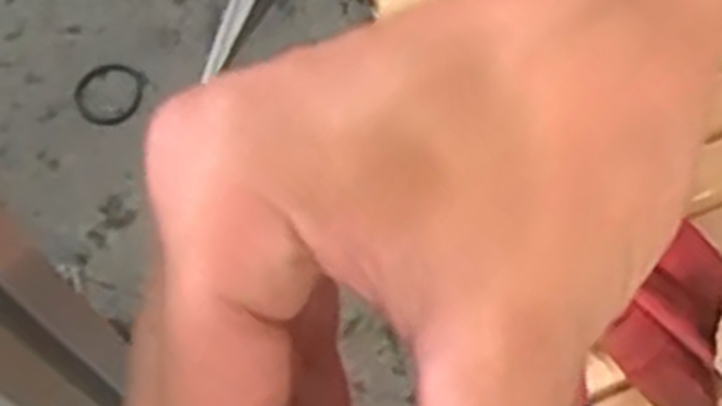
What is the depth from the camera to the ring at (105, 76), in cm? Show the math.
Opposite edges: (72, 93), (145, 92)
Real size across the line of sight: about 3.7 cm
Size in pixels = sqrt((145 - 72)^2 + (93 - 92)^2) = 73 px
Focal length: about 1130 px
Distance from the camera = focal length * real size / size in pixels = 1130 * 3.7 / 73 = 57.3 cm
